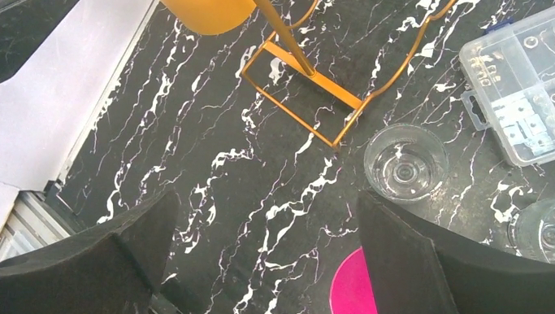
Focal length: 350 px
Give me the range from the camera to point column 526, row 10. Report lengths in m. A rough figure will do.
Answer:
0.39
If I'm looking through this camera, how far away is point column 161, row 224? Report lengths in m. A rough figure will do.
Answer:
0.13
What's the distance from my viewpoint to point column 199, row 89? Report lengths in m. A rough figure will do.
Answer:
0.52
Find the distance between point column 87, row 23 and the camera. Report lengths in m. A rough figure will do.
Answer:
0.56
